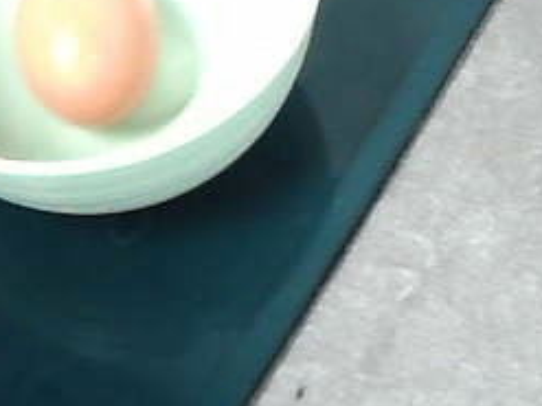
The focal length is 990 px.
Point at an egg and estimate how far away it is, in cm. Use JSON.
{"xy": [86, 18], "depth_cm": 28.8}
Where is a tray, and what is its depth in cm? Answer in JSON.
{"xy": [62, 365], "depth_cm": 28.8}
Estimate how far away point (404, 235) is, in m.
0.301
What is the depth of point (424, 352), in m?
0.285
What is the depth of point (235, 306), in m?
0.292
